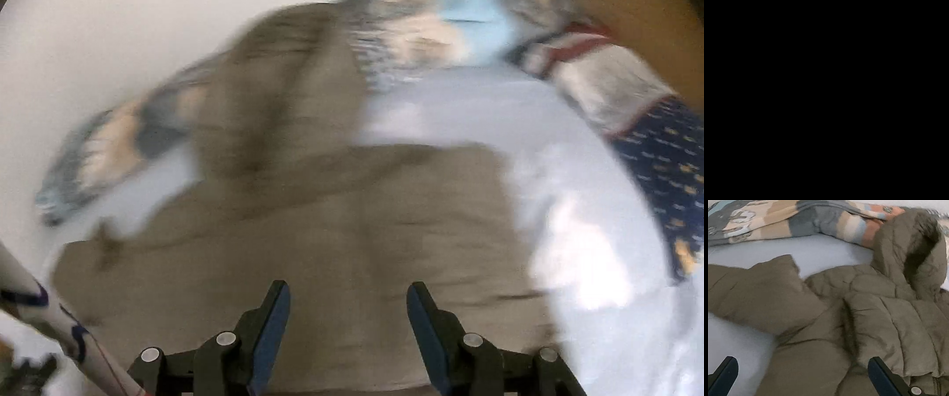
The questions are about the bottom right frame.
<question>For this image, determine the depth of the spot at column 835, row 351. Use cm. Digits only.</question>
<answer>19.5</answer>
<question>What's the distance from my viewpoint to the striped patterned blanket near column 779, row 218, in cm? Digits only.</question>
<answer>49.2</answer>
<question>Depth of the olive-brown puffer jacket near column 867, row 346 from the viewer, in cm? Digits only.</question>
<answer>17.1</answer>
